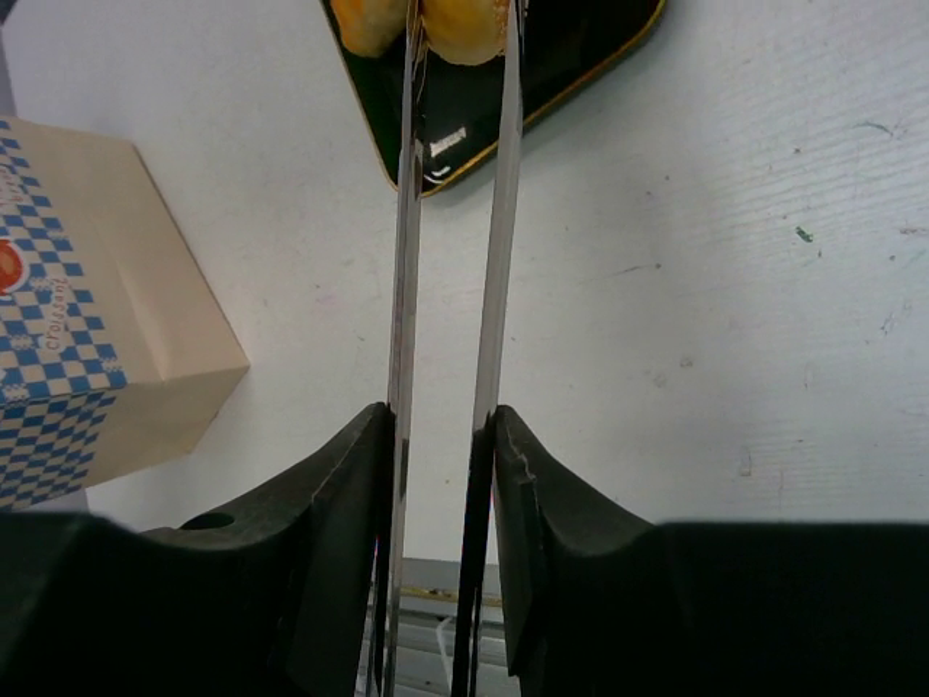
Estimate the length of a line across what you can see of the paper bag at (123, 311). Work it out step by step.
Actual size ~ 31.7 cm
Edge pixels: (123, 141), (123, 474)
Size in pixels = 474 - 141 = 333 px
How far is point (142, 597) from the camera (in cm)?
3.8
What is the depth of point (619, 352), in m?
0.289
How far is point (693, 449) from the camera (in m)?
0.272
